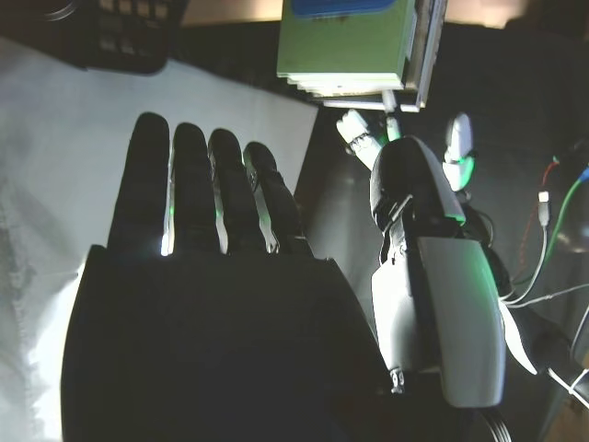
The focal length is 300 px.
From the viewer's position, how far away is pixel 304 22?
0.867ft

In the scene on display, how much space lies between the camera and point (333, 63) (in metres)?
0.258

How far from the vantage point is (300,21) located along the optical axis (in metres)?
0.265

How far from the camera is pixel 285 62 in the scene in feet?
0.895

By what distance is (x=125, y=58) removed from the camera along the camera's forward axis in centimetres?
21.8
